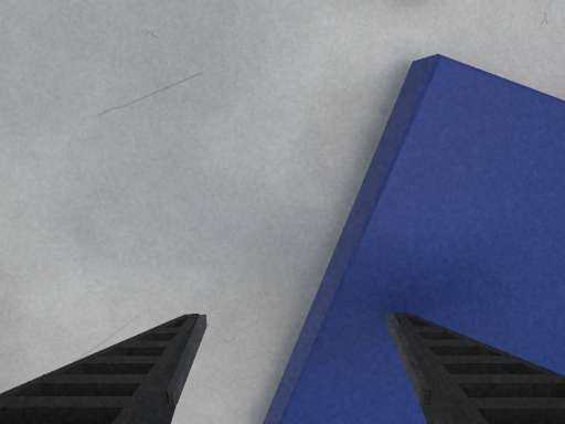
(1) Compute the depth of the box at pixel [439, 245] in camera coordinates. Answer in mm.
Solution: about 100 millimeters
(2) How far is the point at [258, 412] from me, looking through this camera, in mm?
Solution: about 147 millimeters
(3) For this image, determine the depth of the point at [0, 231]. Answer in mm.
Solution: about 127 millimeters
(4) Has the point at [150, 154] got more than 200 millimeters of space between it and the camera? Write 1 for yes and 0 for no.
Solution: 0
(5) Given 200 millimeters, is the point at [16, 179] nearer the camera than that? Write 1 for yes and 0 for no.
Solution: 1
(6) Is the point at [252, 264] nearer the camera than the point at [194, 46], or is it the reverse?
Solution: the point at [194, 46]
